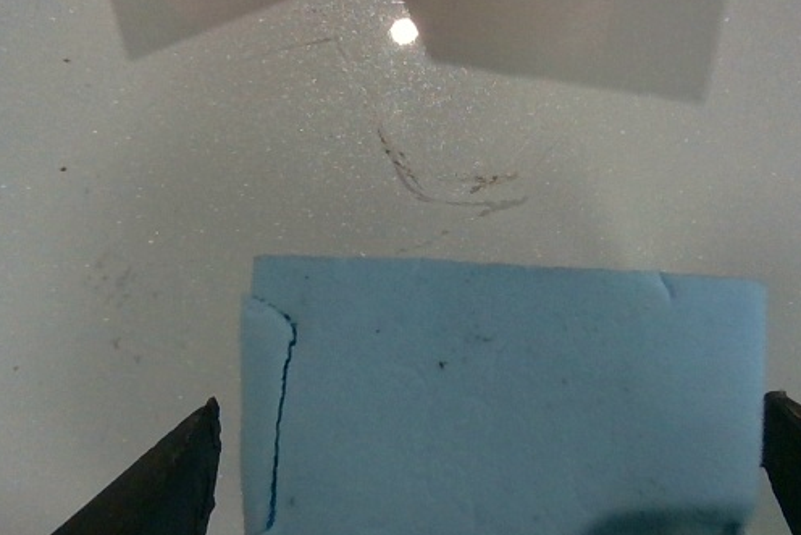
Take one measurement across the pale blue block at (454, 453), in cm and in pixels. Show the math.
Real size ≈ 6.0 cm
Edge pixels: (241, 453), (761, 453)
Size in the image = 761 - 241 = 520 px
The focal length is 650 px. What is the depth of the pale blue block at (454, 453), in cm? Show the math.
Distance = focal length × real size / size in the image = 650 × 6.0 / 520 = 7.5 cm
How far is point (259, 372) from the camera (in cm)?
7.9
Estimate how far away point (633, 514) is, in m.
0.071
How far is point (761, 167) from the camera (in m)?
0.133
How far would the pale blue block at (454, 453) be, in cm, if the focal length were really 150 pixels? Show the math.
Distance = focal length × real size / size in the image = 150 × 6.0 / 520 = 1.7 cm
